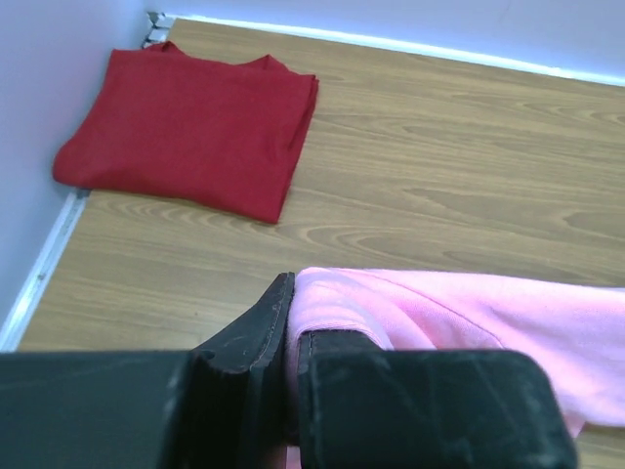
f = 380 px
Is point (425, 188) in excess of 300 millimetres from the lens? Answer yes or no. Answer: Yes
distance from camera to point (440, 215)? A rough figure will do. Tell me briefly. Answer: About 437 millimetres.
Which lies at a shorter distance from the camera: point (454, 251) or point (399, 116)? Tell me briefly. Answer: Point (454, 251).
depth check: point (490, 131) vs point (29, 250), which is farther
Tell me briefly. Answer: Point (490, 131) is deeper.
how far between point (454, 251) and point (490, 131)
A rough figure will do. Tell me briefly. Answer: Looks like 184 millimetres.
Depth estimate for point (515, 199), please. A rough figure will do. Tell me briefly. Answer: It's about 448 millimetres away.
